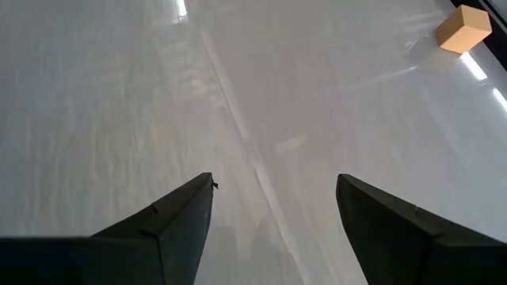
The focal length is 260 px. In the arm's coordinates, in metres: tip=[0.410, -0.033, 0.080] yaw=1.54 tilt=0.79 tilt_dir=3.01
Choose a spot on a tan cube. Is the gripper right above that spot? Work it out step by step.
Tan cube: at (463, 30)
Spot straight below the gripper: (256, 217)
Offset right in the picture ≈ 0.204 m
Offset up in the picture ≈ 0.178 m
Picture right, in the arm's axes = (cos(yaw), sin(yaw)) = (cos(1.54), sin(1.54)) = (0.031, 1.000)
Picture up, in the arm's axes = (-sin(yaw), cos(yaw)) = (-1.000, 0.031)
Move = offset right × picture right + offset up × picture up = 0.204 × (0.031, 1.000) + 0.178 × (-1.000, 0.031) = (-0.172, 0.210) m
New position = tip + move = (0.410, -0.033) + (-0.172, 0.210) = (0.238, 0.177) m
Length of the move = √((-0.172)² + 0.210²) = 0.271 m
Lined up (within 0.02 m)? 0.271 ≥ 0.02, so no
